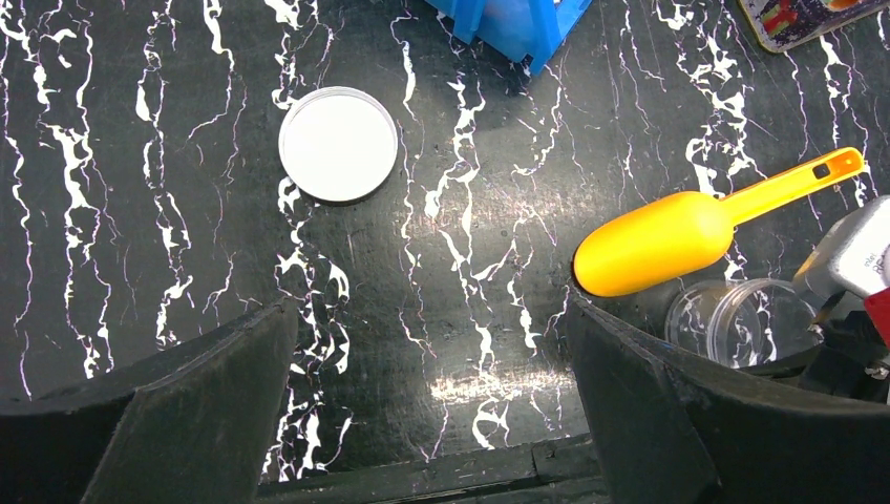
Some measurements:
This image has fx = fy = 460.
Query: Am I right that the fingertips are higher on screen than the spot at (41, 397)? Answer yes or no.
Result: Yes.
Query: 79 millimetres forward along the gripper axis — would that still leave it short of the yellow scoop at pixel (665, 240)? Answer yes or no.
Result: Yes.
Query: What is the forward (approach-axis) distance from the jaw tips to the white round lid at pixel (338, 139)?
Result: ~19.9 centimetres.
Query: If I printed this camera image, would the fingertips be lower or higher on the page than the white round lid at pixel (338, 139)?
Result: Lower.
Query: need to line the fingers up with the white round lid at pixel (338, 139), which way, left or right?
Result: Left.
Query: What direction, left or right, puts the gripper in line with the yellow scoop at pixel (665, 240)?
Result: Right.
